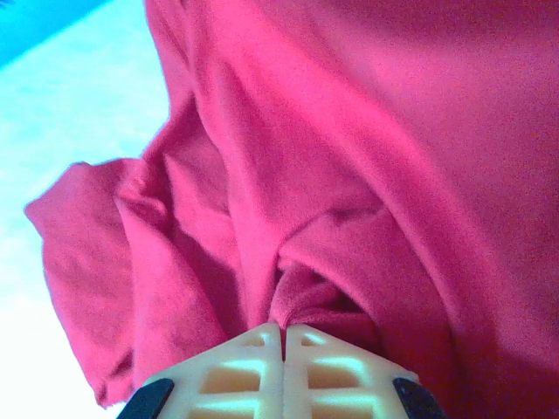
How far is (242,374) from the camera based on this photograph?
0.072 m

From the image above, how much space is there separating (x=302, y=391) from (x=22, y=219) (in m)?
0.337

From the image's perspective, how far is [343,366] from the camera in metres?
0.071

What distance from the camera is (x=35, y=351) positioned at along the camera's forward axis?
0.233 m

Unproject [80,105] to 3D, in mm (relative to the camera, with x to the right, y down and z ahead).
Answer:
(-226, -123, 387)

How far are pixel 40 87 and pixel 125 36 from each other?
0.127 m

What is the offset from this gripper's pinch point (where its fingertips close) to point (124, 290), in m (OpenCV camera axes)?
(-0.099, 0.013, 0.122)

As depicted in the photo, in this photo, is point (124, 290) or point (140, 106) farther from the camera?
point (140, 106)

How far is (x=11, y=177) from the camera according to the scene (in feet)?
1.100

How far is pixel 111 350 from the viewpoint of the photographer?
20.1 centimetres

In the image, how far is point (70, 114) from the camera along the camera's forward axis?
0.379 meters

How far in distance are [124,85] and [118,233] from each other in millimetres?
243

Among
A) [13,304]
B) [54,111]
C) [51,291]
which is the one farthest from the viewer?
[54,111]

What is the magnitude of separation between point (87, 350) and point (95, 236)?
7.3 cm

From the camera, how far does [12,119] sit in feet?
1.281

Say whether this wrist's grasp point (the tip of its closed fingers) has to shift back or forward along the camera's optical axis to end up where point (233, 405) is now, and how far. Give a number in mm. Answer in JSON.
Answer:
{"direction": "back", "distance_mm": 35}

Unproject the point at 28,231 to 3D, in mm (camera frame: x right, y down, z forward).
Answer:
(-217, 16, 294)

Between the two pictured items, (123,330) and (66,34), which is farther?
(66,34)

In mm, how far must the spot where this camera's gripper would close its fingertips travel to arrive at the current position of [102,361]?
157

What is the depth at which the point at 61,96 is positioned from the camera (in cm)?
40.2

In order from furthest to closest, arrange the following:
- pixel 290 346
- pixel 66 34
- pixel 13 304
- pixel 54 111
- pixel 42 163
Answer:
pixel 66 34
pixel 54 111
pixel 42 163
pixel 13 304
pixel 290 346

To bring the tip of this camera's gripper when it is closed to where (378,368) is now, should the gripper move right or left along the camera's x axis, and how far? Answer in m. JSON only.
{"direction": "right", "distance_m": 0.019}

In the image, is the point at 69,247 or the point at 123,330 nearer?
the point at 123,330

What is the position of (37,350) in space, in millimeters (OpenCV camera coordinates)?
(-166, 94, 233)

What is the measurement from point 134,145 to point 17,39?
13.71 inches

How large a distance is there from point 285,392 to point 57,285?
0.710 feet

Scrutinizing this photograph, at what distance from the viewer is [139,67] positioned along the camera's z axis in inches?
16.19
